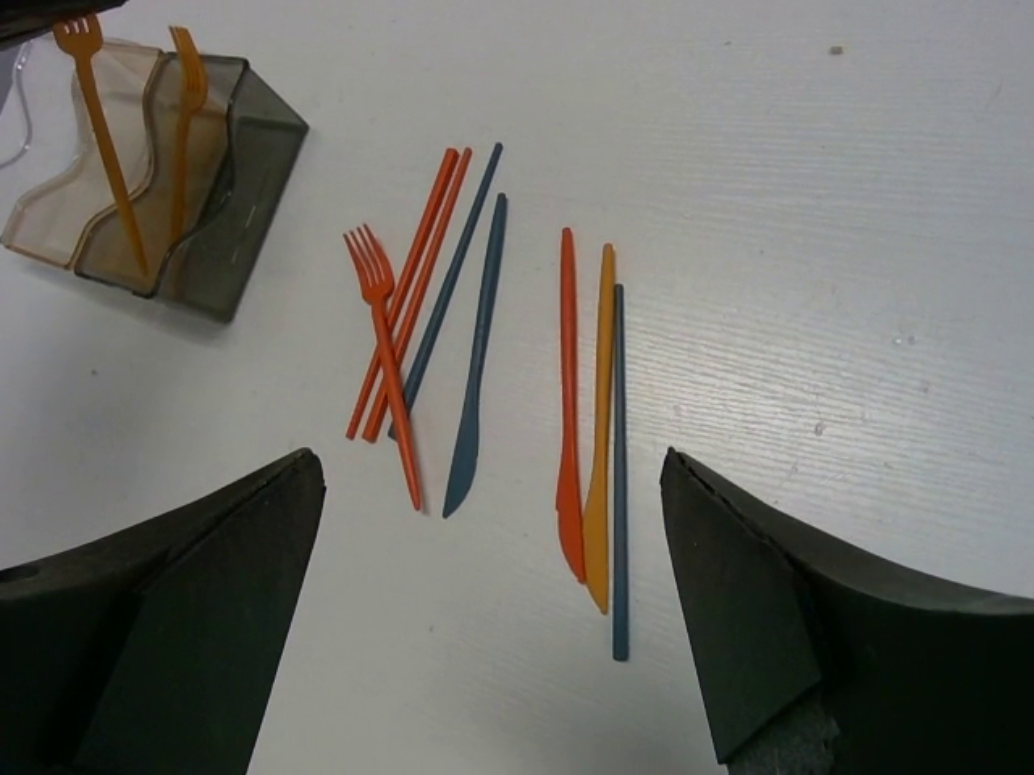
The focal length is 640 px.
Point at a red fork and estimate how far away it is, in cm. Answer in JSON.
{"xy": [386, 347], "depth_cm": 37.3}
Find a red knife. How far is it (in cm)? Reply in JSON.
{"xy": [569, 406], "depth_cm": 33.2}
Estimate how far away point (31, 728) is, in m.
0.064
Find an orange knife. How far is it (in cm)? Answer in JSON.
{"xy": [600, 436], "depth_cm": 32.3}
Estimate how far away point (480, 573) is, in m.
0.333
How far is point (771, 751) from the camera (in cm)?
8.7
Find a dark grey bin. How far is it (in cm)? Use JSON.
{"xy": [243, 178], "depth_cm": 40.9}
